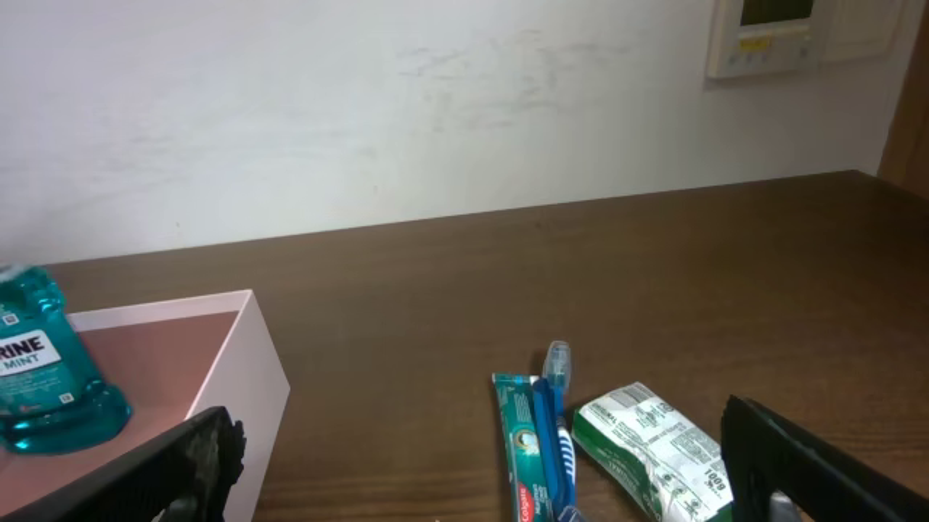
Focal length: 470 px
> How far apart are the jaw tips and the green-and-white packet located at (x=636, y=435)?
7.8 in
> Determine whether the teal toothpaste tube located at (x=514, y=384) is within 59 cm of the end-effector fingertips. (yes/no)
yes
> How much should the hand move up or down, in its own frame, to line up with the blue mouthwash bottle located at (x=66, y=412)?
down: 5.9 in
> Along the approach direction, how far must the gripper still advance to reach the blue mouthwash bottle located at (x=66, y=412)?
6.5 in
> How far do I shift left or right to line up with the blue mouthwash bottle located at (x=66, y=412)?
left: 10.4 in
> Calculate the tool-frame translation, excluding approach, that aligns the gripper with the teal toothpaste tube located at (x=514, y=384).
right: 1.4 in, down: 5.7 in
